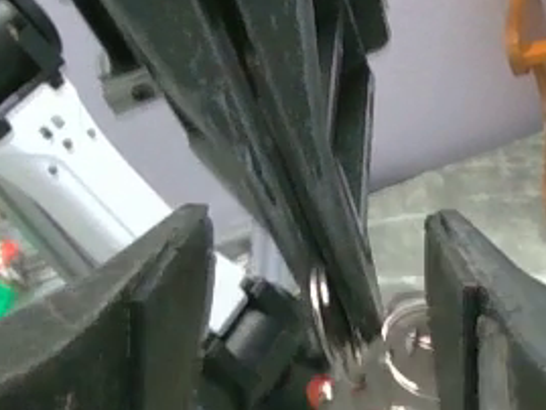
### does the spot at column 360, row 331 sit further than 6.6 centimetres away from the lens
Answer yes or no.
Yes.

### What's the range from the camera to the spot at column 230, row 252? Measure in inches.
Depth: 34.2 inches.

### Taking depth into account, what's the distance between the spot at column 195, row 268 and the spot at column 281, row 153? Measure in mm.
It comes to 39 millimetres.

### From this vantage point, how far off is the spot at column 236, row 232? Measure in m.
I'd estimate 0.882 metres.

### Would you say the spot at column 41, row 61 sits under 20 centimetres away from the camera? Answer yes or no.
No.

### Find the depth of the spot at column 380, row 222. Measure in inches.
The camera is 31.1 inches from the spot at column 380, row 222.

